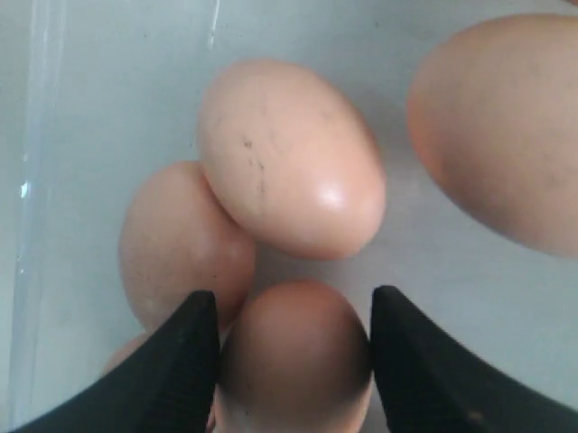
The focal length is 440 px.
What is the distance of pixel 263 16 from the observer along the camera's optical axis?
0.144 meters

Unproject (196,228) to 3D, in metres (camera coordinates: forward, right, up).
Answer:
(0.114, -0.023, -0.008)

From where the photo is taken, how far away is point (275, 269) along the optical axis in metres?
0.156

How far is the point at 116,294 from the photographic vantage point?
0.206m

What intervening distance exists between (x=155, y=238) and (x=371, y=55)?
0.262ft

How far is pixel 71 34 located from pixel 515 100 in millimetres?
179

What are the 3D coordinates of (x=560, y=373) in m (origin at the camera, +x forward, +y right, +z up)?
(0.121, 0.073, -0.047)

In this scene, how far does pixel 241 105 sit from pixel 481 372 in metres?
0.072

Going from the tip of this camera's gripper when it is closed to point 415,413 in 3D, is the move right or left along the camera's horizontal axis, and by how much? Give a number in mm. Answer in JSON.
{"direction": "right", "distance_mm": 23}

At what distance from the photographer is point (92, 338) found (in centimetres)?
22.1

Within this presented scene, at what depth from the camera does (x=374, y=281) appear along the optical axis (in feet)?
0.465

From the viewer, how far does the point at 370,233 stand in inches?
4.31

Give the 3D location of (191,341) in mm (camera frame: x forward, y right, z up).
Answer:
(93, -20, -30)

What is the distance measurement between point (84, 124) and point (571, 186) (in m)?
0.184

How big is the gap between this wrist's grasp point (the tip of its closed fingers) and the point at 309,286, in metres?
0.016

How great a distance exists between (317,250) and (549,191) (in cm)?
5.1

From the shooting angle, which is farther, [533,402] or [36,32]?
[36,32]

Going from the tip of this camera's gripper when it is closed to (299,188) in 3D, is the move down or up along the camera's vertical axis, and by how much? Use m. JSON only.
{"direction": "up", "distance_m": 0.036}

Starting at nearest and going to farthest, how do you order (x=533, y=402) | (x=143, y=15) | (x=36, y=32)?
1. (x=533, y=402)
2. (x=143, y=15)
3. (x=36, y=32)

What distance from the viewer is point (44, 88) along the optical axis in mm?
203

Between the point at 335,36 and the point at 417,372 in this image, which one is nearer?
the point at 417,372

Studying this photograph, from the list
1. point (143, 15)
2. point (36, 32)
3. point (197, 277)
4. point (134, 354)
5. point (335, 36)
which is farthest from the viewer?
point (36, 32)

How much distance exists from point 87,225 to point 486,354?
171 millimetres

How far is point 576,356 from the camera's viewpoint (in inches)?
4.66

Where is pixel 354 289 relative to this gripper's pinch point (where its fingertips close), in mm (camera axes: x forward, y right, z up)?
(25, 20, 4)

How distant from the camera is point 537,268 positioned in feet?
0.392
